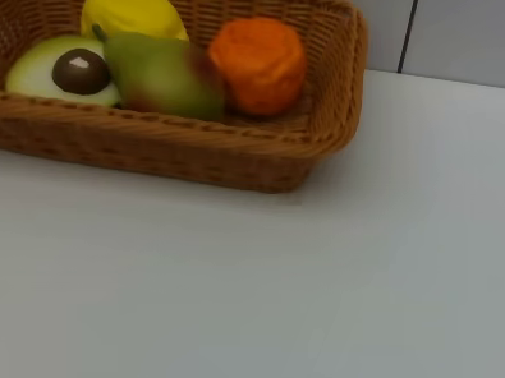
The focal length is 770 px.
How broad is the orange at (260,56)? 0.062 meters.
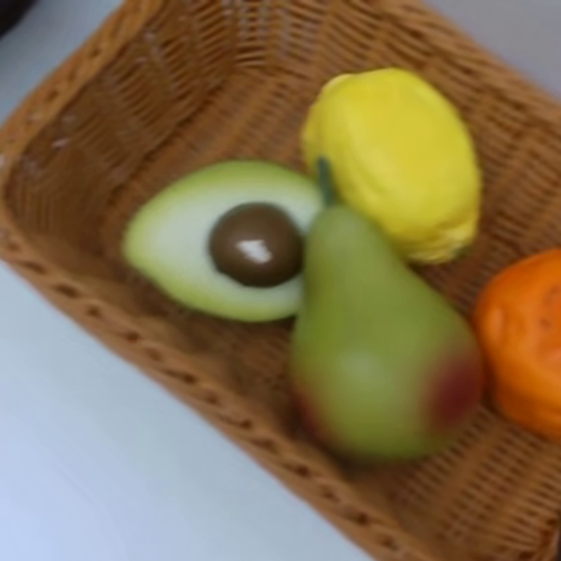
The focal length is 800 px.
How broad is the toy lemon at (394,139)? 0.057 meters.
